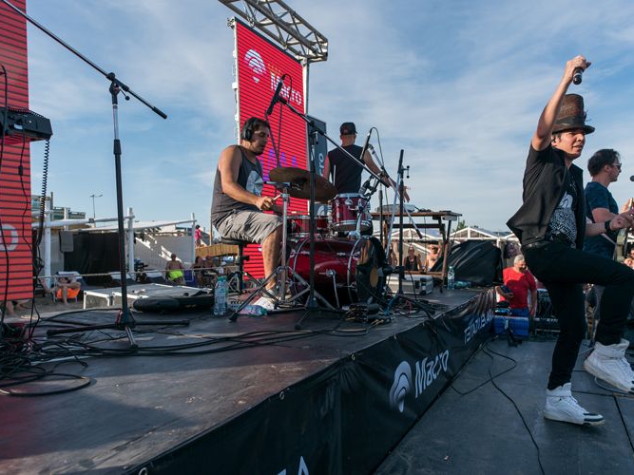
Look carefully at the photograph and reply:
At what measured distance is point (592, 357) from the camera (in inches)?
110

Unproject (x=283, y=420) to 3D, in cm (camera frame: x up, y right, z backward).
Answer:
(-63, -12, -145)

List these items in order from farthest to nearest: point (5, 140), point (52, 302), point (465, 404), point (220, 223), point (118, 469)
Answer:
point (52, 302) > point (220, 223) > point (465, 404) > point (5, 140) > point (118, 469)

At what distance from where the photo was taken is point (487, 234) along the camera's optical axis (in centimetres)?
2092

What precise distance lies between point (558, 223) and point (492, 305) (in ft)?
12.5

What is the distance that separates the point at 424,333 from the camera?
300 centimetres

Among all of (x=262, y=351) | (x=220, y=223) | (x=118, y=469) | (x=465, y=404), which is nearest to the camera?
(x=118, y=469)

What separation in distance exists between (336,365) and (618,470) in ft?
5.00

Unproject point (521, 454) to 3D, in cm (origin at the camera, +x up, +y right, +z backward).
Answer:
(-115, 108, -221)

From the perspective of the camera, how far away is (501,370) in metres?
3.94

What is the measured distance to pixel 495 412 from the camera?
110 inches

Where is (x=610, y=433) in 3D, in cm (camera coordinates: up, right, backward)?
(-115, 172, -244)

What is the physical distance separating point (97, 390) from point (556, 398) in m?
2.55

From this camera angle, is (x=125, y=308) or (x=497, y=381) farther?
(x=497, y=381)

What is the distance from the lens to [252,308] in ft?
10.6

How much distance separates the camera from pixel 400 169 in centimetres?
415

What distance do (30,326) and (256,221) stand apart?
169cm

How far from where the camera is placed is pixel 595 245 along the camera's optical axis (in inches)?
152

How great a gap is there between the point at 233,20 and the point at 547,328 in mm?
8530

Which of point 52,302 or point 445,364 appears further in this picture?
point 52,302

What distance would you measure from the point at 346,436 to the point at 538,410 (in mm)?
1691

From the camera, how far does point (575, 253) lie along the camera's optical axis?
8.10ft

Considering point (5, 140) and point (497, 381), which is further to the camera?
point (497, 381)
